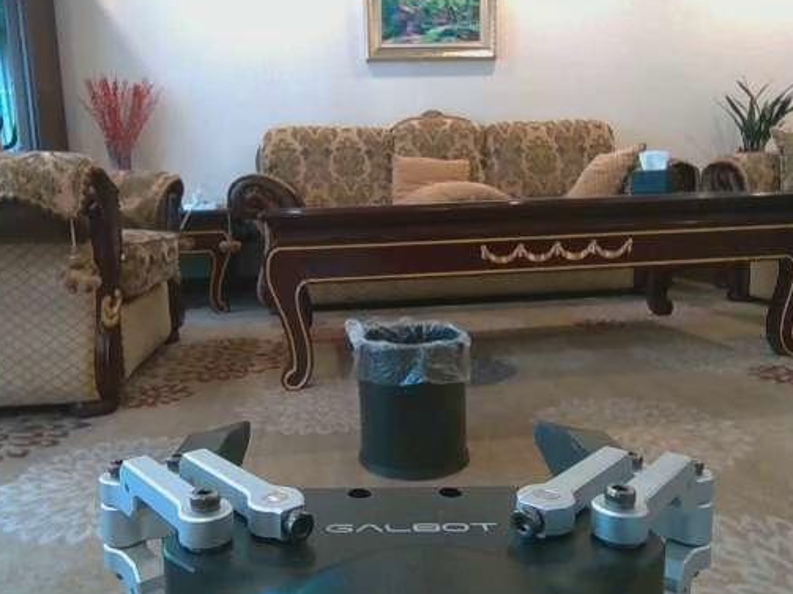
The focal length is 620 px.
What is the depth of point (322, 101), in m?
3.788
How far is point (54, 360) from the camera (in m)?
1.552
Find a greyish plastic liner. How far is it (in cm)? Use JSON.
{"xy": [404, 353], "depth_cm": 115.4}
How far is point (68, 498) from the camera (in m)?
1.161
